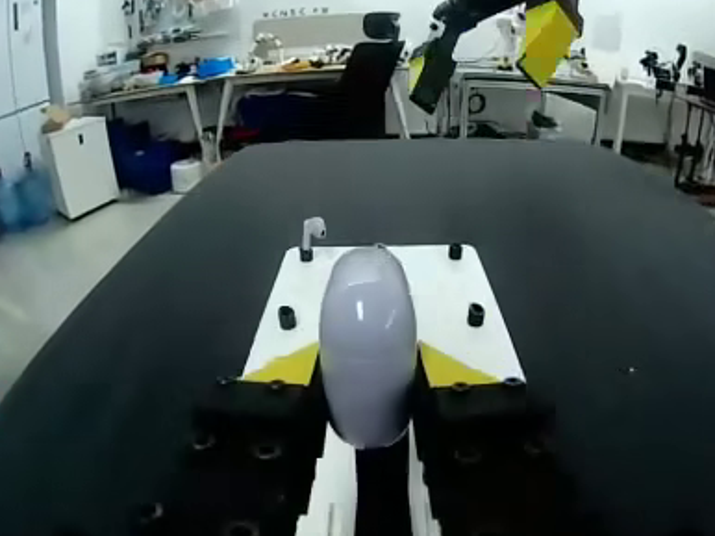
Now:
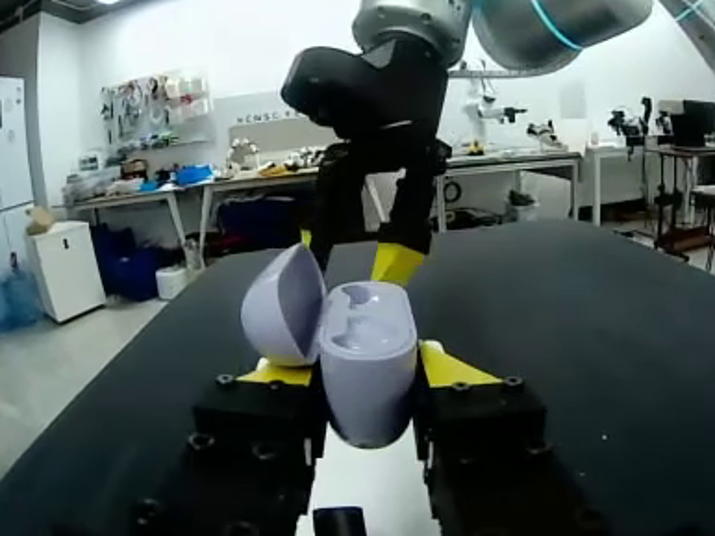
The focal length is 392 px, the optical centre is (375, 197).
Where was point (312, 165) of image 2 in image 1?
[337, 63]
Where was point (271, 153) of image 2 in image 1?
[296, 48]
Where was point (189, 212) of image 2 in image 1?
[208, 104]
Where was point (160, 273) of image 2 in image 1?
[175, 166]
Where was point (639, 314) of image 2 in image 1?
[668, 253]
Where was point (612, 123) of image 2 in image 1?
[644, 62]
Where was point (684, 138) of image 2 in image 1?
[714, 94]
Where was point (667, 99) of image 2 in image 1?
[703, 51]
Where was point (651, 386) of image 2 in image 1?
[676, 328]
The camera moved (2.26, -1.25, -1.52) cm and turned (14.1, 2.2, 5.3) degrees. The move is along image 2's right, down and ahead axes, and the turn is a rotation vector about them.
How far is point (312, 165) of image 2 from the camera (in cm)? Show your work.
Match in image 1: (337, 63)
Lens distortion: small
Without the rotation = (337, 63) rotated by (-14.1, -2.2, -5.3) degrees = (317, 168)
Shift in x = 317 - 312 = 5 px, too small to triangulate
Depth by eye ≈ 266.6 cm
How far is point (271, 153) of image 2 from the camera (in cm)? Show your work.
Match in image 1: (296, 48)
Lens distortion: too large to triangulate
Depth by eye ≈ 298.7 cm
